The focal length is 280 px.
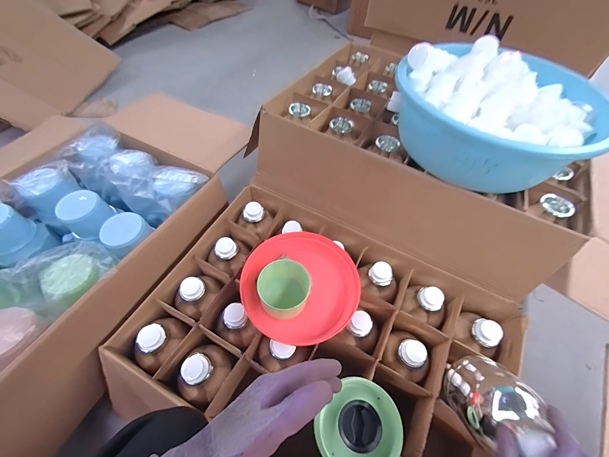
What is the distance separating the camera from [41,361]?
468 millimetres

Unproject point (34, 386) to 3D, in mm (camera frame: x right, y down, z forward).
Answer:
(-449, 263, 467)

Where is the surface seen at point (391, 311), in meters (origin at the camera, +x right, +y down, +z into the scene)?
(0.184, 0.176, 0.595)

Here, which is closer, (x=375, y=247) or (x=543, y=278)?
(x=543, y=278)

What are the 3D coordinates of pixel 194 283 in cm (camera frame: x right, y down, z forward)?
(-22.6, 11.3, 57.5)

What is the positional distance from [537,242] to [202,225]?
0.71 m

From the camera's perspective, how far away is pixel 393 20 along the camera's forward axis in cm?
88.7

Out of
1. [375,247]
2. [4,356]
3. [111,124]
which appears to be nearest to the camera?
[4,356]

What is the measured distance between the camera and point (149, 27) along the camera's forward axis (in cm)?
160.1

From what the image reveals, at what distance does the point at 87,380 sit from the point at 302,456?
544 millimetres

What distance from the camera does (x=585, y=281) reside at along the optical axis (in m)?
0.66

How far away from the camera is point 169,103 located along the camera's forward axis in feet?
2.67

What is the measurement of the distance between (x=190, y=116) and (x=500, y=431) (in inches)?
37.17

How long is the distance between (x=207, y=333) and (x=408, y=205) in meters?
0.51

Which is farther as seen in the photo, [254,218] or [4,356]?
[254,218]

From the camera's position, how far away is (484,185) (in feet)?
1.65

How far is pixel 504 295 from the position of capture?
572 mm

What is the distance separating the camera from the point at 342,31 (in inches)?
74.38

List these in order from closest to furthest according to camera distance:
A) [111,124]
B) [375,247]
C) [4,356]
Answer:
1. [4,356]
2. [375,247]
3. [111,124]

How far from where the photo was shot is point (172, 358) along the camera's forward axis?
1.715ft

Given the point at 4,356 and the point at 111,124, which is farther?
the point at 111,124

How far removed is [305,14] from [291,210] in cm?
189.0

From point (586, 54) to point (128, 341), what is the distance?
4.258 ft
